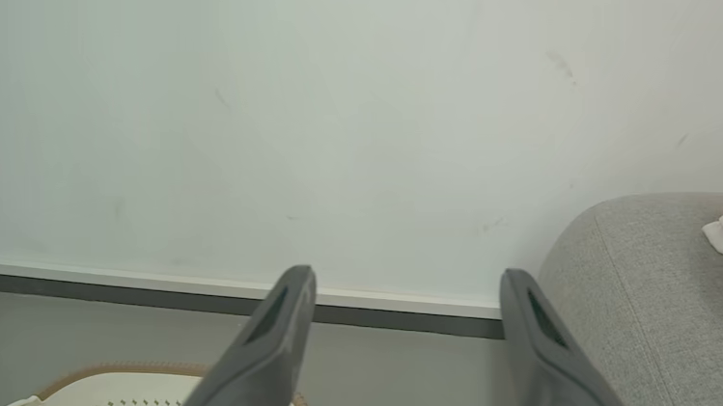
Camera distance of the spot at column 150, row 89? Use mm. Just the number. 672
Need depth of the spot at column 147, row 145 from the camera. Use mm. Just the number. 712
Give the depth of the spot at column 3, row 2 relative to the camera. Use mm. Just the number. 660
